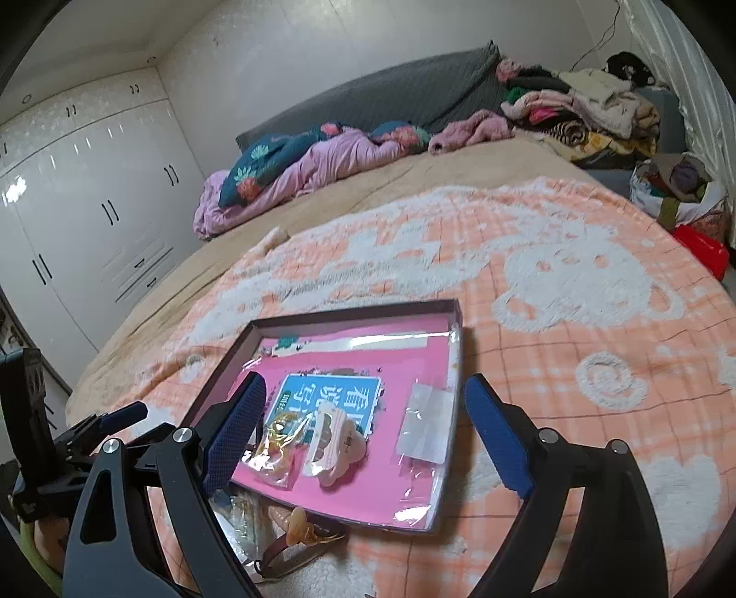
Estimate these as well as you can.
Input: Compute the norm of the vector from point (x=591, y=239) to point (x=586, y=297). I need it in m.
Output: Approximately 0.146 meters
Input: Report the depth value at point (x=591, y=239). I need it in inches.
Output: Approximately 12.6 inches
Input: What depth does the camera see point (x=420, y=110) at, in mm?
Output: Approximately 1527 millimeters
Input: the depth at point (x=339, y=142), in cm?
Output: Approximately 131.1 centimeters
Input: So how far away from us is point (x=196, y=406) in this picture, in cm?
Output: Approximately 29.5 centimeters
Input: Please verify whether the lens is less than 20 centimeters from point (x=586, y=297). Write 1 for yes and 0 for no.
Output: 0
